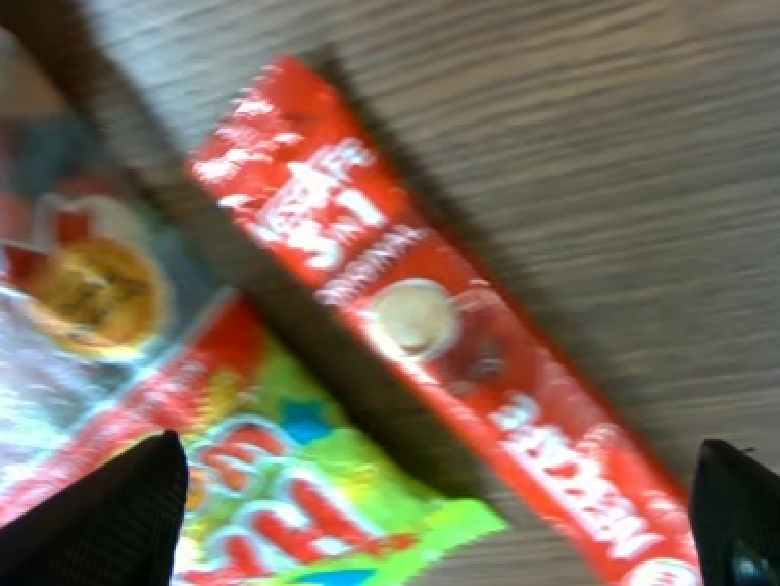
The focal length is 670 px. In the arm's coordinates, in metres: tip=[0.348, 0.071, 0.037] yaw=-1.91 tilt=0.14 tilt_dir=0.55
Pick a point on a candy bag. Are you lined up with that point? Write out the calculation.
Candy bag: at (23, 333)
Where the gripper would land: (460, 330)
Error right in the image ≈ -0.076 m
Error up in the image ≈ 0.007 m
Image right, in the arm's axes = (cos(yaw), sin(yaw)) = (cos(-1.91), sin(-1.91)) = (-0.333, -0.943)
Image up, in the arm's axes = (-sin(yaw), cos(yaw)) = (0.943, -0.333)
Move = error right · image right + error up · image up = -0.076 · (-0.333, -0.943) + 0.007 · (0.943, -0.333) = (0.032, 0.069) m
Target = tip + move = (0.348, 0.071) + (0.032, 0.069) = (0.380, 0.140) m
Length of the move = √(0.032² + 0.069²) = 0.076 m
Lined up (within 0.02 m)? 0.076 ≥ 0.02, so no
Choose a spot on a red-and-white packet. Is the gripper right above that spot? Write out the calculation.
Red-and-white packet: at (290, 168)
Where the gripper would land: (460, 330)
Error right in the image ≈ -0.034 m
Error up in the image ≈ 0.033 m
Image right, in the arm's axes = (cos(yaw), sin(yaw)) = (cos(-1.91), sin(-1.91)) = (-0.333, -0.943)
Image up, in the arm's axes = (-sin(yaw), cos(yaw)) = (0.943, -0.333)
Move = error right · image right + error up · image up = -0.034 · (-0.333, -0.943) + 0.033 · (0.943, -0.333) = (0.042, 0.021) m
Target = tip + move = (0.348, 0.071) + (0.042, 0.021) = (0.390, 0.092) m
Length of the move = √(0.042² + 0.021²) = 0.047 m
Lined up (within 0.02 m)? 0.047 ≥ 0.02, so no
